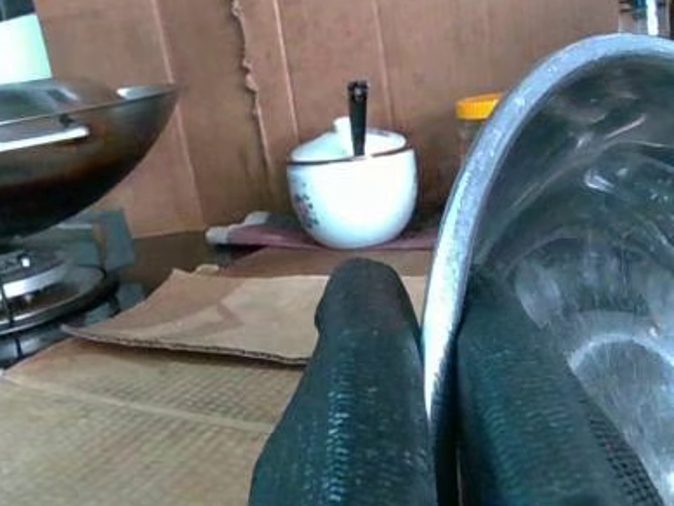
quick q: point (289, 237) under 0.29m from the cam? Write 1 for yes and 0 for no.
0
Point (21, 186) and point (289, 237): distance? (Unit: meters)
0.250m
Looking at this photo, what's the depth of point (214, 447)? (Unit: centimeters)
31.8cm
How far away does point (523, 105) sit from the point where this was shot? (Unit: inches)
3.8in
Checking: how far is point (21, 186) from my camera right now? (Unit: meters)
0.489m
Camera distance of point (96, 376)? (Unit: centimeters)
41.9cm
